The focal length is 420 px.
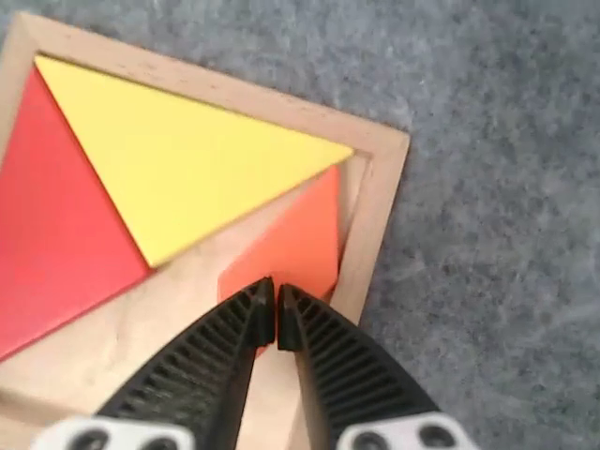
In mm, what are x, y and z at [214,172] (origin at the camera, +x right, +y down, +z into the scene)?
(-25, -15, 130)

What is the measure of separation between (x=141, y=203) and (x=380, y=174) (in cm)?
7.3

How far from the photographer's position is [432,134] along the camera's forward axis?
0.440 feet

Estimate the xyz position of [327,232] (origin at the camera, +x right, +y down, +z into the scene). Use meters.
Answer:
(0.010, 0.004, 0.133)

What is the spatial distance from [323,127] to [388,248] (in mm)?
43

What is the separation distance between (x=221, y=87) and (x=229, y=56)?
12 mm

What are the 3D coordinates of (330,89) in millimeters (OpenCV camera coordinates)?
(11, -41, 134)

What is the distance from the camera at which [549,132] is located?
134 millimetres

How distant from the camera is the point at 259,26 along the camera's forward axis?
13.3cm

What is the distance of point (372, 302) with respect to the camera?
0.135 meters

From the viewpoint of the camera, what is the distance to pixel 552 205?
13.4cm

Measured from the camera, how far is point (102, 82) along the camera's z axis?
130 millimetres

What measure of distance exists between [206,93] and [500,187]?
96 millimetres

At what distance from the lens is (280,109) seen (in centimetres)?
12.9

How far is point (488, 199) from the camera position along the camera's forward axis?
134 millimetres

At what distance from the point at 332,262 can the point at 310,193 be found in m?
0.023

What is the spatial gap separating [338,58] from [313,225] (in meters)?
0.053

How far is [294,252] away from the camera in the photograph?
0.439ft
